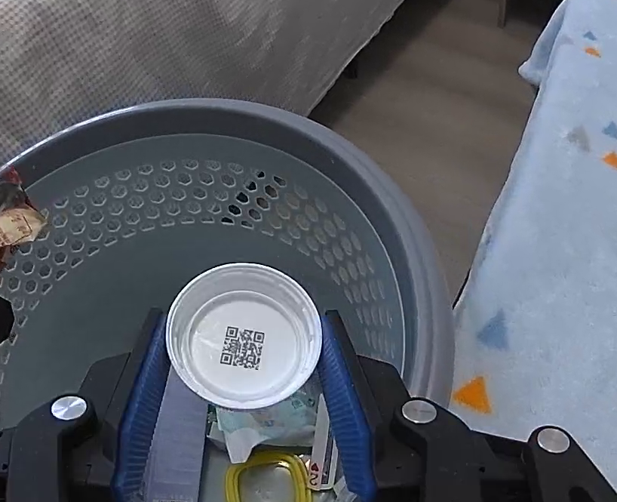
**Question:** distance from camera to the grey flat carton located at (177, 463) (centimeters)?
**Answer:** Around 32.8 centimeters

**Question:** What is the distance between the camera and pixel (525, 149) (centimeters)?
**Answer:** Around 24.9 centimeters

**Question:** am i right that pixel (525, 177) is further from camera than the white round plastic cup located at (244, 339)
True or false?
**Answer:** True

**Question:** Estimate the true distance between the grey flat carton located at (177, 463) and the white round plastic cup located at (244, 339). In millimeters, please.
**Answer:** Around 264 millimeters

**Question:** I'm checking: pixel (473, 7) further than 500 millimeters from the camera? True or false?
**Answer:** True

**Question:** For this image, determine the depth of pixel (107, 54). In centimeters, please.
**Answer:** Around 40.6 centimeters

